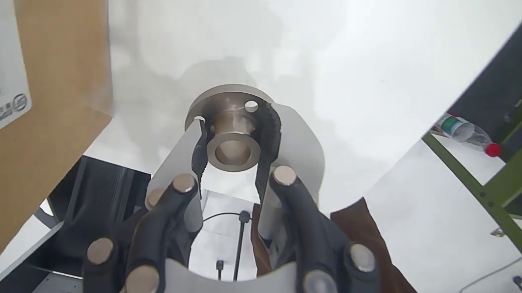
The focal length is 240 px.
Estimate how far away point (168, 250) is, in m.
0.069
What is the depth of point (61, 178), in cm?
13.2
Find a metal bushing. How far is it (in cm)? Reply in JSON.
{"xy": [228, 109], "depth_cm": 13.3}
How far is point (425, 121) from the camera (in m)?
0.166
